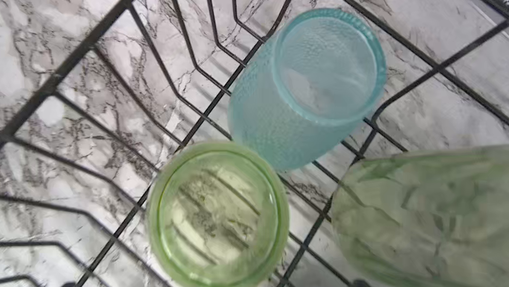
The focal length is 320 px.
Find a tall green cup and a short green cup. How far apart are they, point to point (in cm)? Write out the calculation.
Tall green cup: at (488, 241), depth ≈ 11.7 cm
Short green cup: at (218, 219), depth ≈ 14.1 cm
Difference across the image ≈ 9.8 cm
Depth difference = 14.1 - 11.7 = 2.4 cm
Distance = √(difference across the image² + depth difference²) = √(9.8² + 2.4²) = 10.1 cm
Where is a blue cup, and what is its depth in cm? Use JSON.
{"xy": [304, 91], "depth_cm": 14.5}
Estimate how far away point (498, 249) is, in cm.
11.3
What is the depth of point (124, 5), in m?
0.153
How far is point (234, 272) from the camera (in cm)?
13.6
